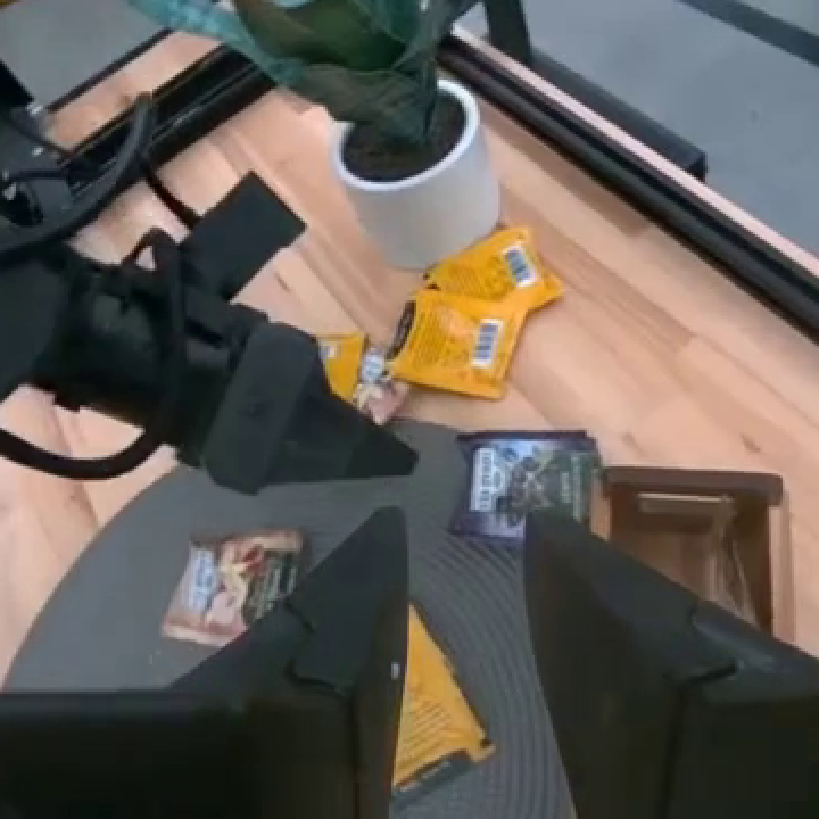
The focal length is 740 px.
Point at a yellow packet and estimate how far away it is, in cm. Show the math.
Location: (456, 344)
Opposite edges: (399, 328), (510, 352)
Span in pixels = sqrt((510 - 399)^2 + (352 - 328)^2) = 114 px
Actual span ≈ 7.0 cm
Distance = focal length * actual span / span in pixels = 740 * 7.0 / 114 = 45.4 cm
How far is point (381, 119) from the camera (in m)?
0.401
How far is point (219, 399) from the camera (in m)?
0.253
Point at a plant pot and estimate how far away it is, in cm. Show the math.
Location: (431, 212)
Opposite edges: (355, 210), (485, 149)
Span in pixels = sqrt((485 - 355)^2 + (210 - 149)^2) = 144 px
Actual span ≈ 8.5 cm
Distance = focal length * actual span / span in pixels = 740 * 8.5 / 144 = 43.7 cm
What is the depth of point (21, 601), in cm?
45.0
